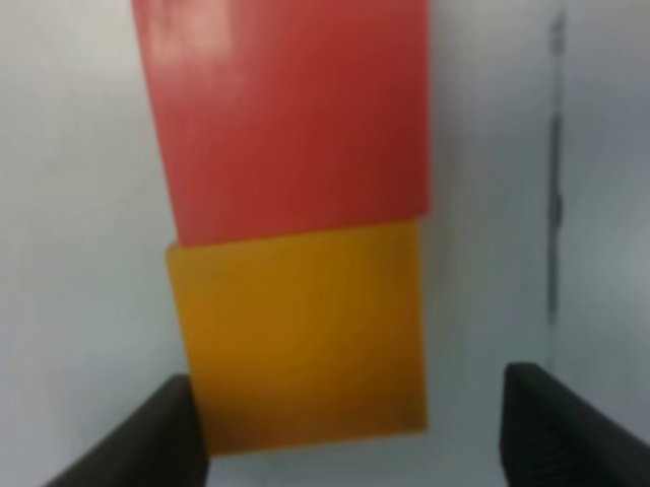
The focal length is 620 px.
(1) check: width of the orange cube at [305, 335] < 8.8 cm?
Options: No | Yes
Solution: Yes
(2) Range to the orange cube at [305, 335]?
Options: 9.8 cm | 6.1 cm
Solution: 9.8 cm
(3) What's the spatial distance between the orange cube at [305, 335] and the red cube at [284, 112]?
Options: 3.5 cm | 0.7 cm | 0.3 cm | 1.6 cm
Solution: 3.5 cm
